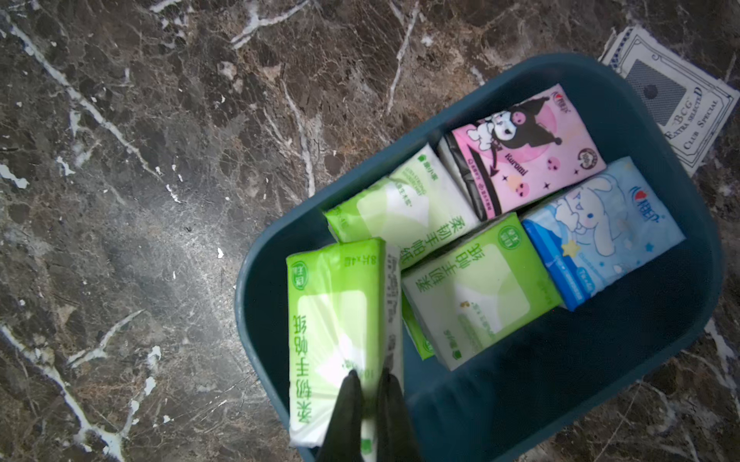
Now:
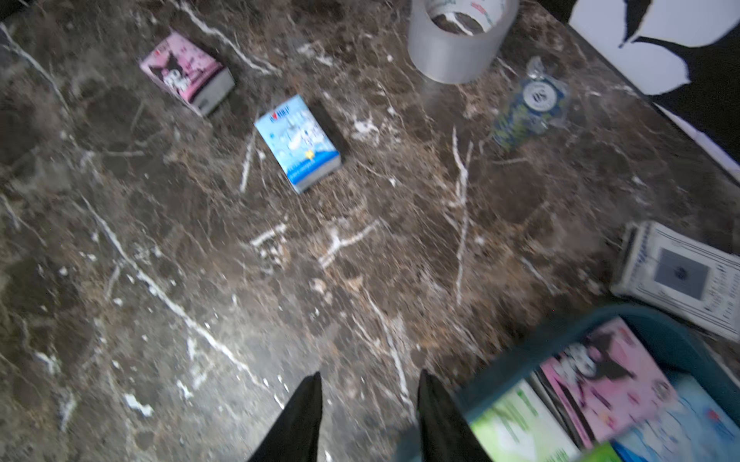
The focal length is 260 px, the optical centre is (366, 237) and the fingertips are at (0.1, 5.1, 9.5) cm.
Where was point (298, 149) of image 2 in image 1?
out of view
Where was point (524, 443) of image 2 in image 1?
[417, 206]
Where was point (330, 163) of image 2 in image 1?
out of view
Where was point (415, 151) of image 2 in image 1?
out of view
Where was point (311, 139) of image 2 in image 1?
out of view
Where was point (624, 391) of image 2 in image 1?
[544, 157]
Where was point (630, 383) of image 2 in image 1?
[553, 148]
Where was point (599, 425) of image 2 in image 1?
[508, 192]
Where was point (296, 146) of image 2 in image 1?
out of view
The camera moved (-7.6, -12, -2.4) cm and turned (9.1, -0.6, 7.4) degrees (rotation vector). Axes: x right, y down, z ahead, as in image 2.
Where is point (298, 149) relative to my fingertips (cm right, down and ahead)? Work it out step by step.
In image 1: out of view, so can't triangulate
Estimated depth: about 24.7 cm
Right of the camera: about -6.4 cm
Down from the camera: about -7.8 cm
From the fingertips = (right, down, depth) - fingertips = (-6.4, -7.8, 24.7) - (0.1, 5.1, 9.5) = (-6.5, -12.9, 15.2) cm
Between the fingers? no
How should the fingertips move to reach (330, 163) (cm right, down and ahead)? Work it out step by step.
In image 1: out of view, so can't triangulate
Estimated depth: about 25.4 cm
Right of the camera: about -3.5 cm
Down from the camera: about -6.8 cm
From the fingertips = (right, down, depth) - fingertips = (-3.5, -6.8, 25.4) - (0.1, 5.1, 9.5) = (-3.6, -11.9, 15.9) cm
Between the fingers? no
